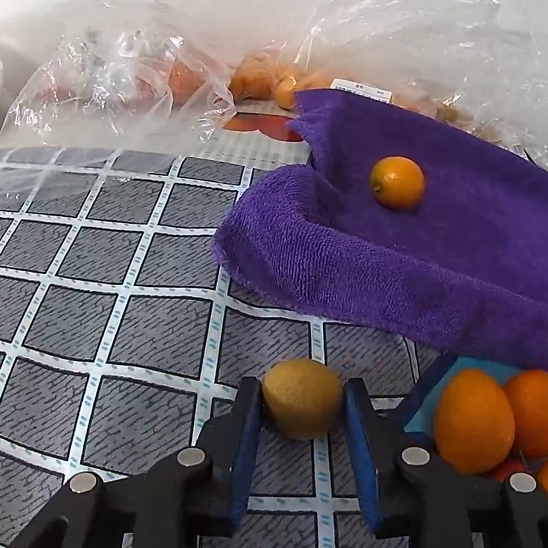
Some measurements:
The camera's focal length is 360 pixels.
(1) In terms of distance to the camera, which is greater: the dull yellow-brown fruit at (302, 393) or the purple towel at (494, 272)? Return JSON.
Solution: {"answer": "purple towel"}
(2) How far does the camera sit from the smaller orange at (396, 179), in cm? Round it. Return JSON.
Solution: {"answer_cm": 19}
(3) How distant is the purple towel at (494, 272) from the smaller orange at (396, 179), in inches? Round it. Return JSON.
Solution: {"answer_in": 3}
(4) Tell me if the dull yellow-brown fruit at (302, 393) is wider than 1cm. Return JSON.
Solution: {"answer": true}
